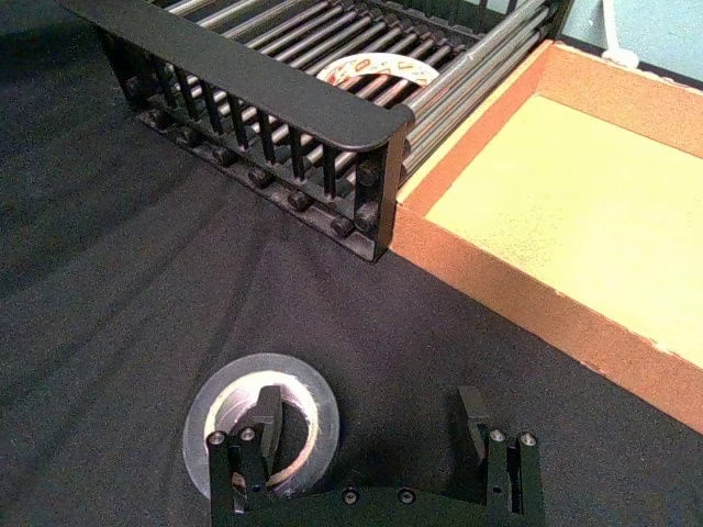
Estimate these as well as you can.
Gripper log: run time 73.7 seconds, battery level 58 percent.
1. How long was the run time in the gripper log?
The run time was 73.7 seconds.
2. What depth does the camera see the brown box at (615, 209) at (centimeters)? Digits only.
26.0
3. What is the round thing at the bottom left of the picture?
It is a roll of grey tape.
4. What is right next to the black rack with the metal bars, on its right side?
A shallow, open brown box
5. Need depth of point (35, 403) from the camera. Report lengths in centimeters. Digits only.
19.0
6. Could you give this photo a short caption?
A robot gripper hovers over a roll of tape on dark cloth, near a black rack and an open box.
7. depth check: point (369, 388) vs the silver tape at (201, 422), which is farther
point (369, 388)
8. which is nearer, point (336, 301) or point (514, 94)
point (336, 301)
